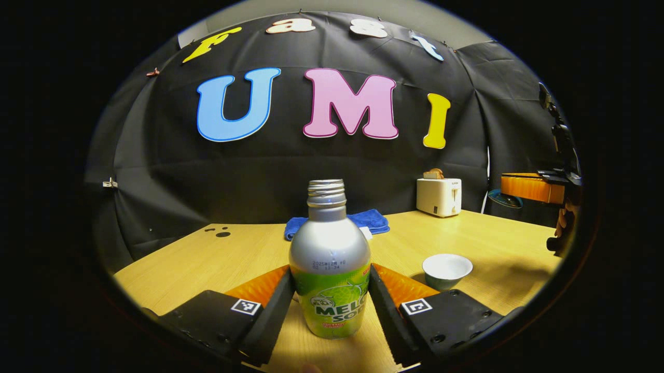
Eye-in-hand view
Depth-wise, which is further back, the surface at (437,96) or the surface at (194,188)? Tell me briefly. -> My answer is the surface at (437,96).
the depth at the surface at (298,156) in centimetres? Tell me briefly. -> Estimated at 45.0 cm.
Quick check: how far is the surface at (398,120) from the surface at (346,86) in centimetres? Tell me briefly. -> approx 21.5 cm
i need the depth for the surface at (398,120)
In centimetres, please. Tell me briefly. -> Looks like 48.3 cm.
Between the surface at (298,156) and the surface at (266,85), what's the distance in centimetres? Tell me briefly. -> 27.7 cm
